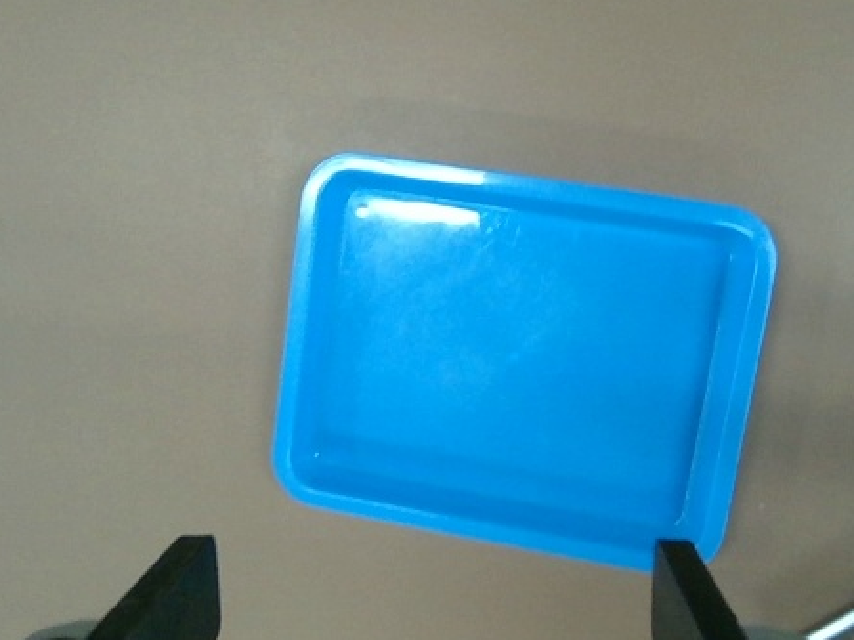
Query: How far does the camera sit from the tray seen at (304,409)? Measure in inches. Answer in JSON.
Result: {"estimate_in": 21.9}
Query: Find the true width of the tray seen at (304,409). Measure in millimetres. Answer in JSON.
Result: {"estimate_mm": 333}
